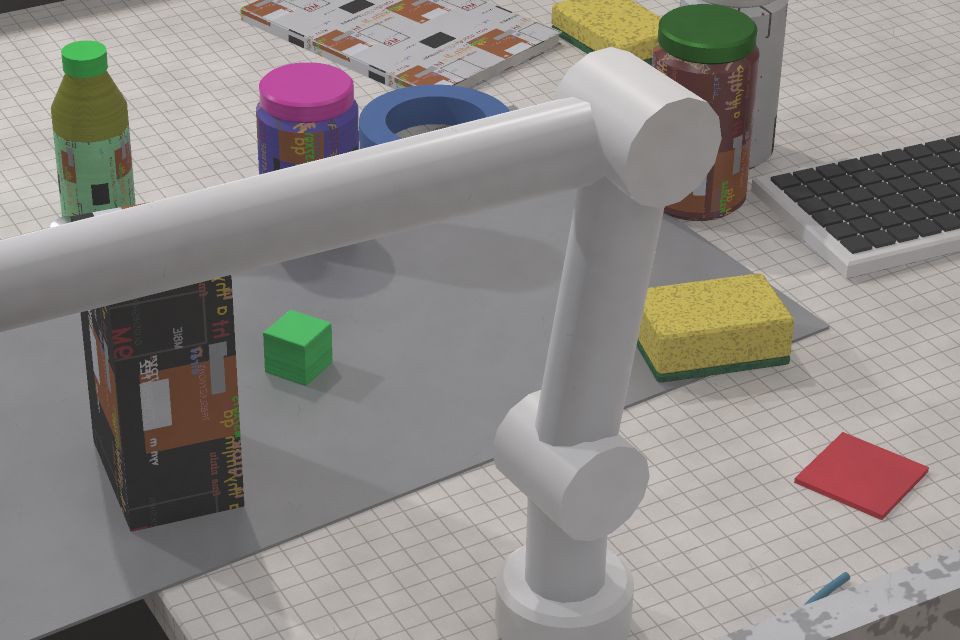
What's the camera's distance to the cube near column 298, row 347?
1.38 m.
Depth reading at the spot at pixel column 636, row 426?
1.37 m.
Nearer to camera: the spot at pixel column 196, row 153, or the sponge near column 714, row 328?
The sponge near column 714, row 328.
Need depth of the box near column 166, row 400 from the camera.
1.23 m.
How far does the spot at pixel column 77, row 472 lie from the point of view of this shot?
1.32 m.
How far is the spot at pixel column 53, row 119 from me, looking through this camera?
1.49 m.
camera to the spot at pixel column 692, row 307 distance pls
1.41 m.
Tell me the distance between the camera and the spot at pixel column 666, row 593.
1.24 m.
